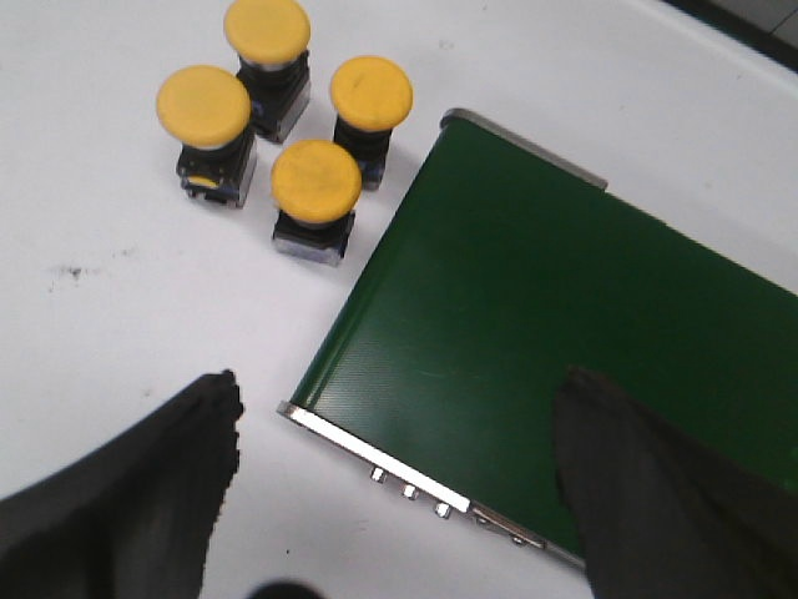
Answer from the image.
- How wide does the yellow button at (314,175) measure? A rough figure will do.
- About 0.04 m across.
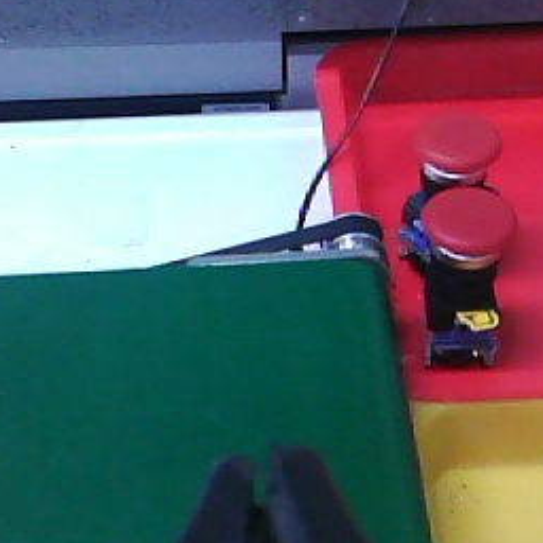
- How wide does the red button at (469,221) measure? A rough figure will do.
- About 0.04 m across.
